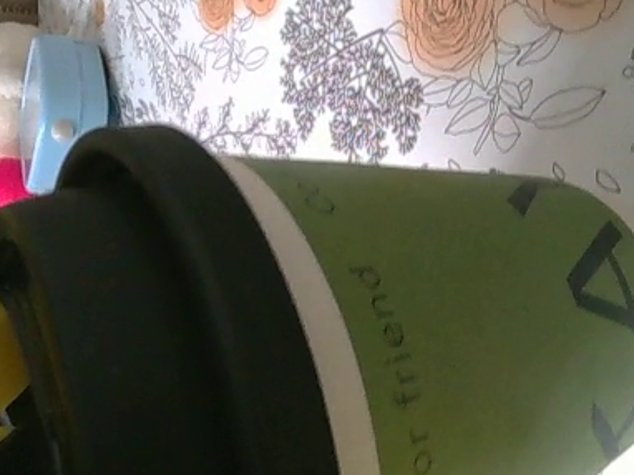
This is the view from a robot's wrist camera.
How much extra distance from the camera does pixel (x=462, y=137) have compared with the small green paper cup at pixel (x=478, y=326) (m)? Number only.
0.096

